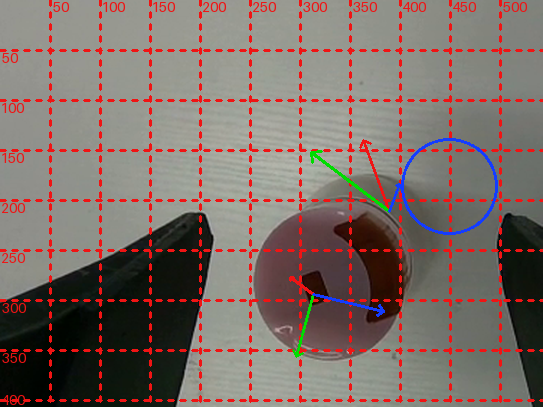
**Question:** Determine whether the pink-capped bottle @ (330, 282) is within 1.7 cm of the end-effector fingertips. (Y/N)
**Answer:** N

